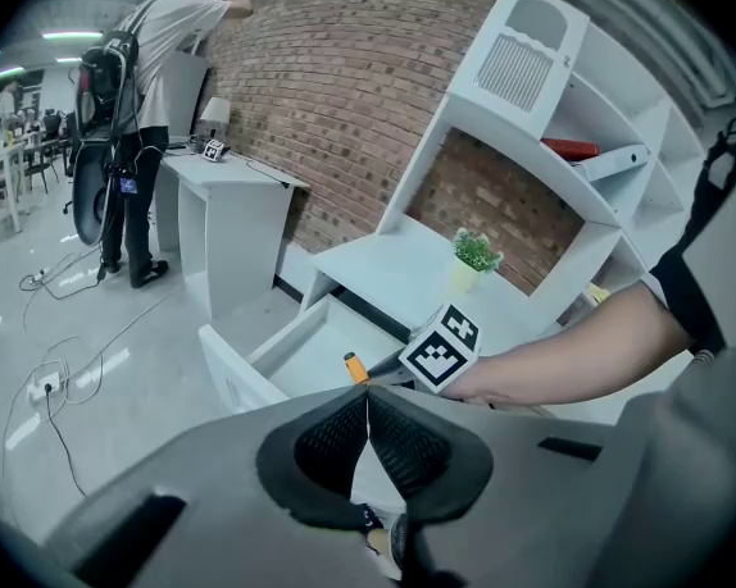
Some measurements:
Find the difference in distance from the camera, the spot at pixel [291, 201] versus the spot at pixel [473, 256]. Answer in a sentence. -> Measured from the camera, the spot at pixel [291, 201] sits behind the spot at pixel [473, 256] by 0.506 m.
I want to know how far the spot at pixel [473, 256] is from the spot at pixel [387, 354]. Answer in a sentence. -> The distance from the spot at pixel [473, 256] to the spot at pixel [387, 354] is 0.402 m.
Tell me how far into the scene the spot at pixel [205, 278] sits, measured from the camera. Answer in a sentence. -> The depth at the spot at pixel [205, 278] is 1.000 m.
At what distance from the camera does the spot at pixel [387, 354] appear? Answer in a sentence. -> Looking through the camera, the spot at pixel [387, 354] is about 0.480 m away.
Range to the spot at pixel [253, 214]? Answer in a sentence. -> The estimated depth of the spot at pixel [253, 214] from the camera is 0.767 m.
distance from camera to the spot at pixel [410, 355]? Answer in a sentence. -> Measured from the camera, the spot at pixel [410, 355] is 0.217 m away.
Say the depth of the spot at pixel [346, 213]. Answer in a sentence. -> Relative to the camera, the spot at pixel [346, 213] sits at a depth of 0.985 m.
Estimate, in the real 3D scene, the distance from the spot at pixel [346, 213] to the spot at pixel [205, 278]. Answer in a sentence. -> The distance of the spot at pixel [346, 213] from the spot at pixel [205, 278] is about 0.962 m.
